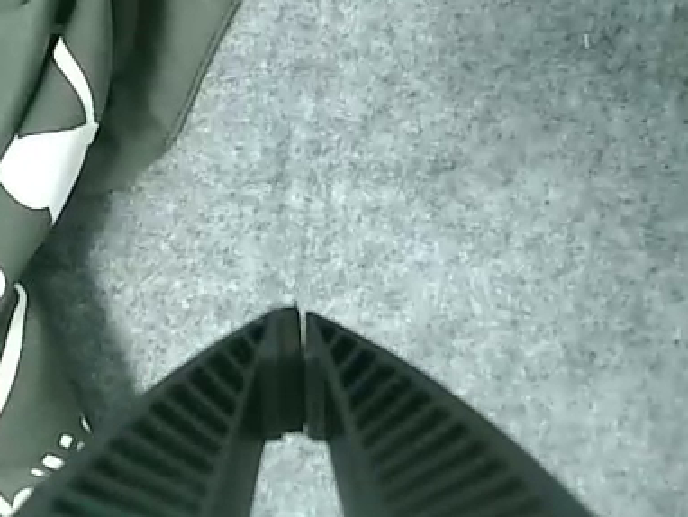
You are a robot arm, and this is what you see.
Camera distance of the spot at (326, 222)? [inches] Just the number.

8.7

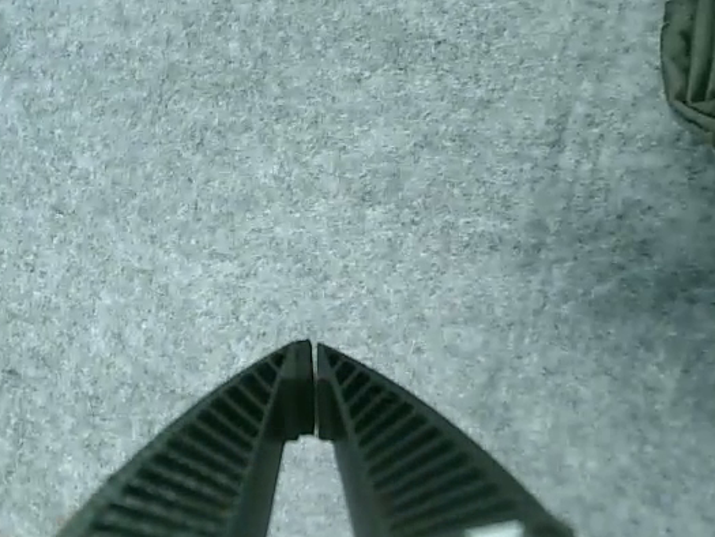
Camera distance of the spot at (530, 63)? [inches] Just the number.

8.5

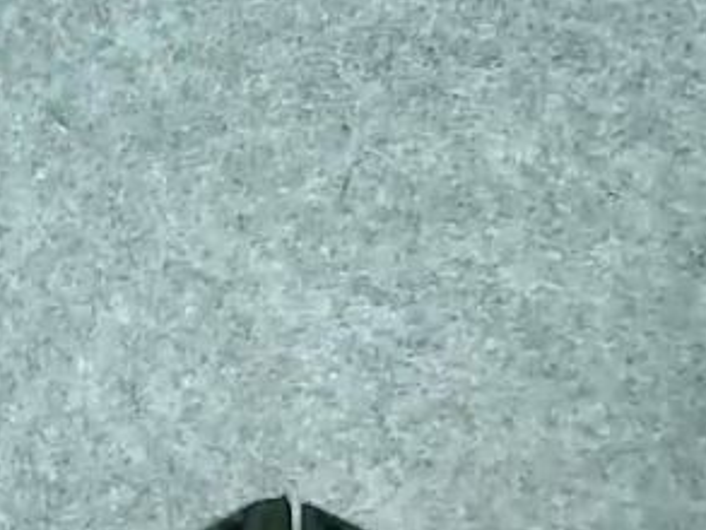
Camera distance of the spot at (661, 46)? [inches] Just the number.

8.7

